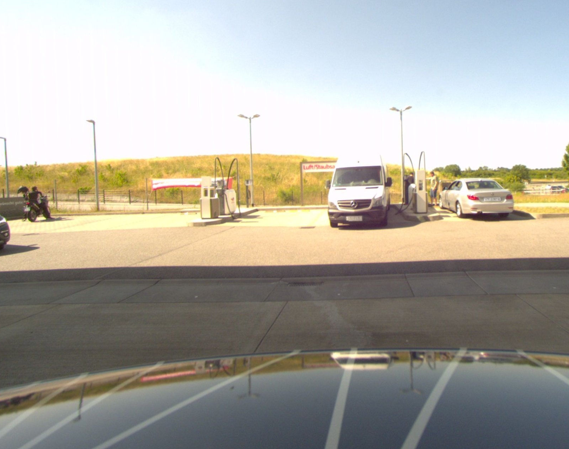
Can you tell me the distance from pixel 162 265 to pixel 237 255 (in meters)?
1.53

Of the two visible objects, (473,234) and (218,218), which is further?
(218,218)

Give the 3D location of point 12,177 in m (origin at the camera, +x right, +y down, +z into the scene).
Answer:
(-35.70, -6.90, 52.66)

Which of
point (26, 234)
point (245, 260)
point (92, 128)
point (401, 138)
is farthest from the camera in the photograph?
point (92, 128)

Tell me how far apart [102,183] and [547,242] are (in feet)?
162

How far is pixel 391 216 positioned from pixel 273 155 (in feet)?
171

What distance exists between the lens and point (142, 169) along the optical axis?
4998 centimetres

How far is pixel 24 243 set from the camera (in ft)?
41.0

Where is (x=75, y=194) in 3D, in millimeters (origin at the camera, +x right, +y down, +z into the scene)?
(-21749, -3581, 40547)

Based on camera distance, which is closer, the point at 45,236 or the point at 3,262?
the point at 3,262

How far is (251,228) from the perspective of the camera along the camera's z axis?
12499 mm

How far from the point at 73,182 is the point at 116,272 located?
156 ft

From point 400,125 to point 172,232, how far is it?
38.5 feet

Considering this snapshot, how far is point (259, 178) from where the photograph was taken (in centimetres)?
4436

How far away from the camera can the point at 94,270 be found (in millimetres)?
7800

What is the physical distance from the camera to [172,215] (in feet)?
60.4

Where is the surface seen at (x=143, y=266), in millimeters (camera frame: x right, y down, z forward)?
(-2838, 826, 7813)

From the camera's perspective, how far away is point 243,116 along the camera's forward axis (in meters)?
17.6

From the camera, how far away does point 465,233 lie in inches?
342

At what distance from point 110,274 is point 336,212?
5874 mm

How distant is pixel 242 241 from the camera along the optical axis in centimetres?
1001

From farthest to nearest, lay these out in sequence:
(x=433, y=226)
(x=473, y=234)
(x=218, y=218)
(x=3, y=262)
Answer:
1. (x=218, y=218)
2. (x=433, y=226)
3. (x=3, y=262)
4. (x=473, y=234)
